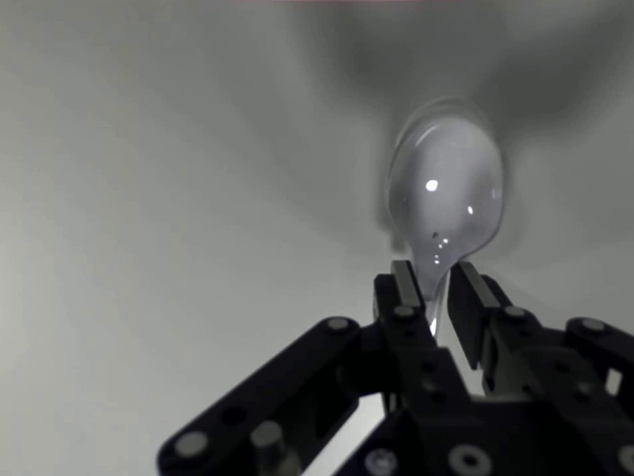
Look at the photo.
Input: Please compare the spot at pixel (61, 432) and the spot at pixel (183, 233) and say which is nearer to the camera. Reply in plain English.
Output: The nearer one is the spot at pixel (183, 233).
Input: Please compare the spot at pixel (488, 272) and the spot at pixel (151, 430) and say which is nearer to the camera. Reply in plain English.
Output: The nearer one is the spot at pixel (488, 272).
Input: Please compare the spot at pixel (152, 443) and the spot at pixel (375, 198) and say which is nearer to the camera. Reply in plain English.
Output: The nearer one is the spot at pixel (375, 198).
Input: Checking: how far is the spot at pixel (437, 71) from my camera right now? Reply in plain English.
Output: Around 0.144 metres.
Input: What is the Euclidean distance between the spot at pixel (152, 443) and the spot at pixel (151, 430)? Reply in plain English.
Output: approx 0.011 metres
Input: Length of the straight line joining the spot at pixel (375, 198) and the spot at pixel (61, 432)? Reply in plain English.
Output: 0.222 metres
